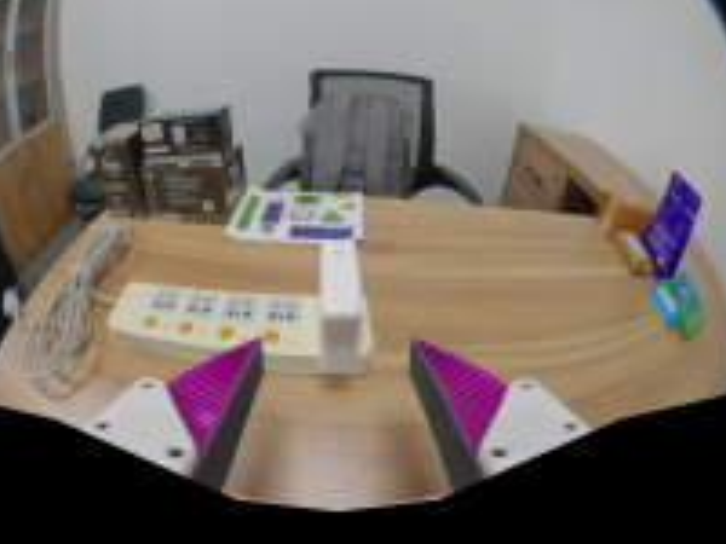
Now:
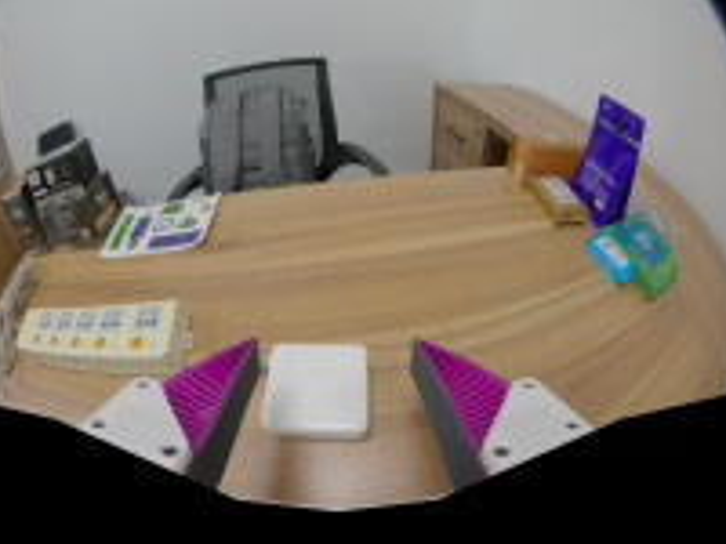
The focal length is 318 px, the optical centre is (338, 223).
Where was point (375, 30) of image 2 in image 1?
[467, 60]
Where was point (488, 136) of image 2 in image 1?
[567, 183]
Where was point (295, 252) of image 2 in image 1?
[452, 265]
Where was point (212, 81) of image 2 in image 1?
[318, 78]
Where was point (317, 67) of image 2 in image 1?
[423, 87]
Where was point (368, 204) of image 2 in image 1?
[501, 232]
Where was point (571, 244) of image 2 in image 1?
[639, 290]
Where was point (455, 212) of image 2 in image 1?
[566, 250]
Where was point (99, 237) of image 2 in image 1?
[226, 213]
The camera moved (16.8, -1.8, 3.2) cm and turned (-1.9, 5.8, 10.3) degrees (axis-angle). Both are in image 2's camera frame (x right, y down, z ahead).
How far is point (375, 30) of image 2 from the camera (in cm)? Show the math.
Same point in image 1: (467, 60)
Lens distortion: too large to triangulate
Depth: about 131.5 cm
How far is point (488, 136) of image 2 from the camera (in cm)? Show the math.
Same point in image 1: (567, 183)
Lens distortion: too large to triangulate
Depth: about 84.7 cm
